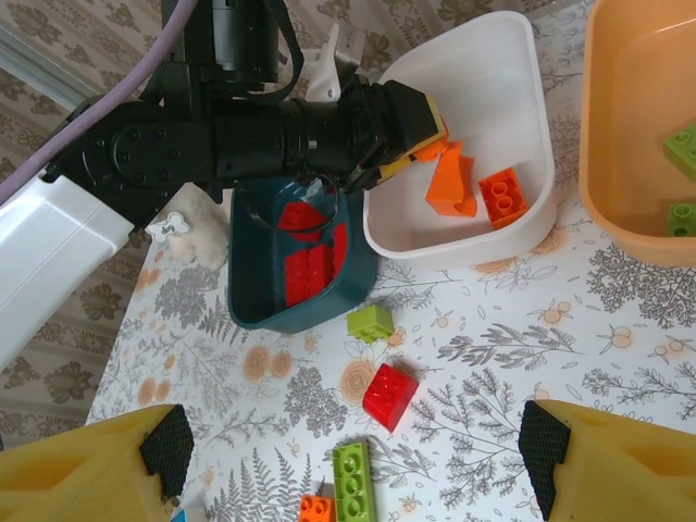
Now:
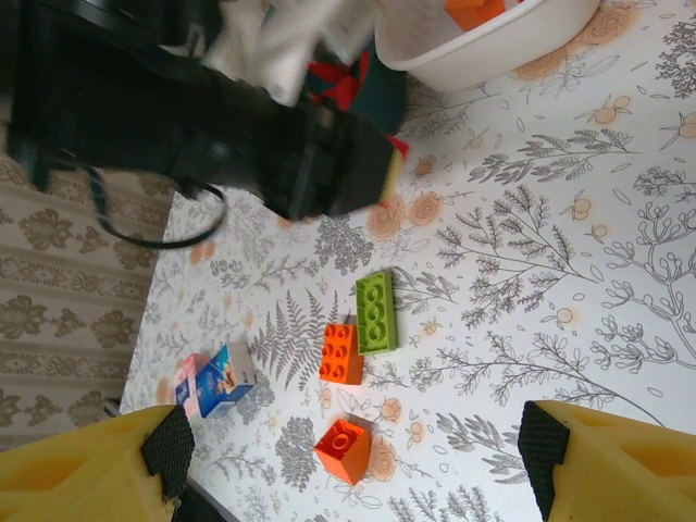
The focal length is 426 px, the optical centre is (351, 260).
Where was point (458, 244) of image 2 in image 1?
[431, 419]
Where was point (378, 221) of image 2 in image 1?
[352, 385]
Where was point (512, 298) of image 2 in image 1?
[487, 480]
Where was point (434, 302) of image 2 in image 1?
[412, 477]
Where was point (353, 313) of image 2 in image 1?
[329, 482]
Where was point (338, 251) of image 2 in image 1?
[310, 411]
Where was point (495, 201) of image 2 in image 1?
[464, 381]
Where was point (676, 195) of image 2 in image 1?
[617, 396]
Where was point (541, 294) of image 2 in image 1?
[513, 478]
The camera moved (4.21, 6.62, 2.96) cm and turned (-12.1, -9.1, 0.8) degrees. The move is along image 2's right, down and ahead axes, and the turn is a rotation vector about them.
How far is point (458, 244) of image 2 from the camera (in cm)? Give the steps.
In image 1: (431, 419)
Lens distortion: small
Corrected for the turn = (431, 419) rotated by (12.1, 9.1, -0.8) degrees = (499, 325)
Parallax in y = 325 - 244 = 81 px
Pixels from centre = 325 - 260 = 65 px
Depth = (focal length * move down - pixels from centre * move ahead) / parallax = (426 * 6.62 - 65 * 2.96) / 81 = (2820.12 - 192.4) / 81 = 2627.72 / 81 = 32.4 cm
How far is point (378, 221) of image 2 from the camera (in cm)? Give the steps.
In image 1: (352, 385)
Lens distortion: small
Corrected for the turn = (352, 385) rotated by (12.1, 9.1, -0.8) degrees = (420, 292)
Parallax in y = 292 - 221 = 71 px
Pixels from centre = 292 - 260 = 32 px
Depth = (focal length * move down - pixels from centre * move ahead) / parallax = (426 * 6.62 - 32 * 2.96) / 71 = (2820.12 - 94.72) / 71 = 2725.4 / 71 = 38.4 cm
